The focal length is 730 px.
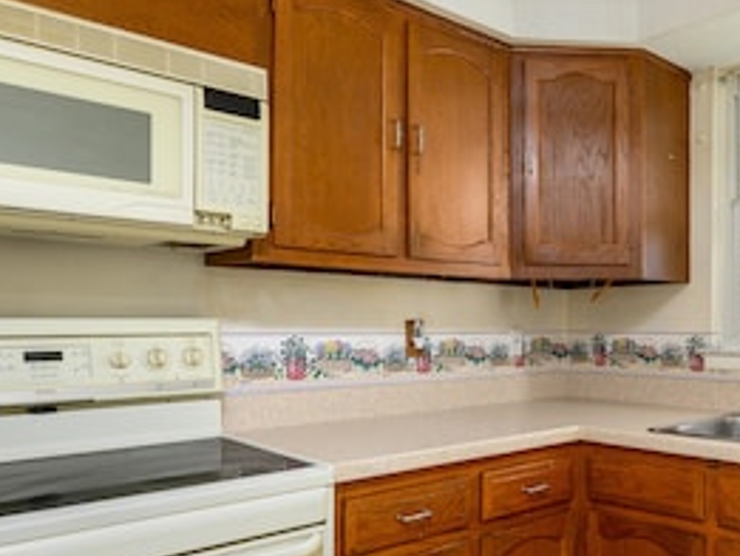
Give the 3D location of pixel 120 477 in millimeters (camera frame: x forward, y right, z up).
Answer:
(1602, -453, -396)

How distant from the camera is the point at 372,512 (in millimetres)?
1705

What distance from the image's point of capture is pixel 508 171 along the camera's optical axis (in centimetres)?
243

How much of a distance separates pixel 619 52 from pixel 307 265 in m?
1.25

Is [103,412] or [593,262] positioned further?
[593,262]

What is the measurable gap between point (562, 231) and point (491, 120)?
1.39 ft

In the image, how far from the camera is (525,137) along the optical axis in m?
2.42

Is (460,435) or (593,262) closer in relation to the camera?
(460,435)

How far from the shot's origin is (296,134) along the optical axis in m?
2.04

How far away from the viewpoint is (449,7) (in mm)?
2282

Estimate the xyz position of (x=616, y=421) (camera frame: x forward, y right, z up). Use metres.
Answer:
(2.10, 0.75, -0.44)

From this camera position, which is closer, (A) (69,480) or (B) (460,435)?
(A) (69,480)

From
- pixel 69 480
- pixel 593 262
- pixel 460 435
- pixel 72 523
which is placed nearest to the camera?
pixel 72 523

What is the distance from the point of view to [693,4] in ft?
6.99

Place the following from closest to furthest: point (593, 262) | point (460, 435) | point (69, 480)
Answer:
1. point (69, 480)
2. point (460, 435)
3. point (593, 262)

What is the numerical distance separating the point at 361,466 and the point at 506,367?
1222 millimetres

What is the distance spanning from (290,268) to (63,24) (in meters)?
0.79

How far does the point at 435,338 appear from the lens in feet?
8.54

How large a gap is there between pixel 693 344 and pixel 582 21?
1.17 metres

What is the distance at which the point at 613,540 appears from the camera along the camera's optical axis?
75.9 inches

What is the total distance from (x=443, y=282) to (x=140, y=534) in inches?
57.5

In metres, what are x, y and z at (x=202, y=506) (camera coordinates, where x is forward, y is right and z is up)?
(1.46, -0.28, -0.42)

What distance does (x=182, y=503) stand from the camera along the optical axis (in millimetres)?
1445
